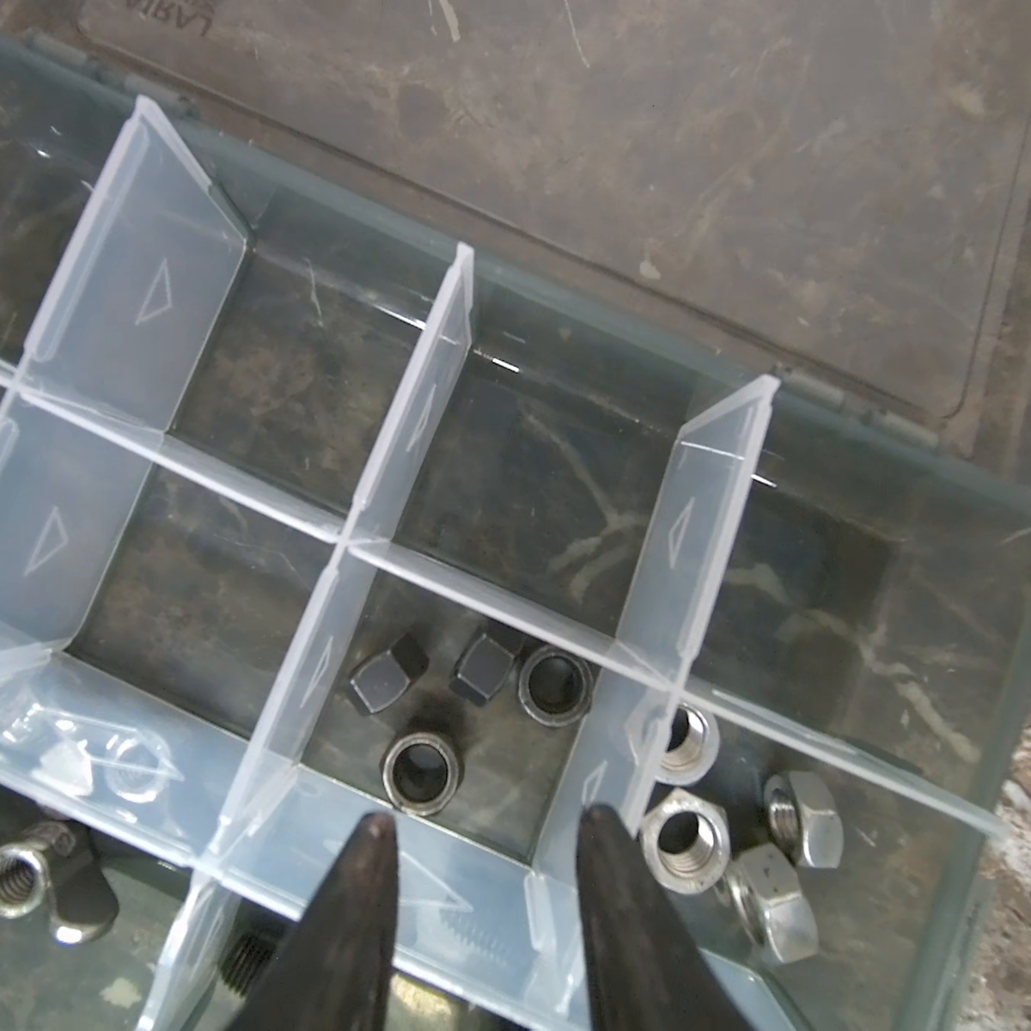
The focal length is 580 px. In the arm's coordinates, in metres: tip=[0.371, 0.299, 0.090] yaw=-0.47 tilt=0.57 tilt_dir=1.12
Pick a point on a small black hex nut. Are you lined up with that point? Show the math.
Small black hex nut: at (394, 668)
Where the gripper would land: (485, 721)
Offset right in the picture ≈ -0.022 m
Offset up in the picture ≈ 0.018 m
Picture right, in the arm's axes = (cos(yaw), sin(yaw)) = (cos(-0.47), sin(-0.47)) = (0.892, -0.453)
Picture up, in the arm's axes = (-sin(yaw), cos(yaw)) = (0.453, 0.892)
Move = offset right × picture right + offset up × picture up = -0.022 × (0.892, -0.453) + 0.018 × (0.453, 0.892) = (-0.011, 0.026) m
New position = tip + move = (0.371, 0.299) + (-0.011, 0.026) = (0.360, 0.325) m
Length of the move = √((-0.011)² + 0.026²) = 0.028 m
Lined up (within 0.02 m)? 0.028 ≥ 0.02, so no
